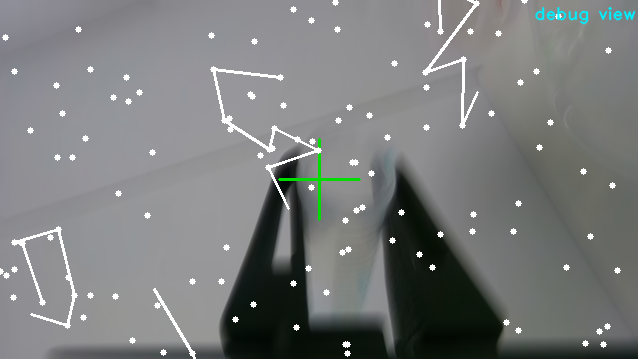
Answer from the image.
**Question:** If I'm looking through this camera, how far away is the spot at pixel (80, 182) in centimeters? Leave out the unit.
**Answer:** 49.5

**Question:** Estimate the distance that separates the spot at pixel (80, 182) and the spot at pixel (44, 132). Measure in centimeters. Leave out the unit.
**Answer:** 15.4

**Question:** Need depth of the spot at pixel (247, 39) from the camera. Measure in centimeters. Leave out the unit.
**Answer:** 52.5

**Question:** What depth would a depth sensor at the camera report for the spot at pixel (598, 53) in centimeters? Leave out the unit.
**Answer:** 24.3

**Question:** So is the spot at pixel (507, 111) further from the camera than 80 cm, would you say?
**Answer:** no

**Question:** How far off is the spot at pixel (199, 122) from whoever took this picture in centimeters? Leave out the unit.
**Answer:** 49.0

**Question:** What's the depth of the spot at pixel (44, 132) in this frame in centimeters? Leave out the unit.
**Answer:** 55.9

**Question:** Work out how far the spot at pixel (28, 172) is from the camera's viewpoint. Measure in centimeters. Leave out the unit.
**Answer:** 52.7

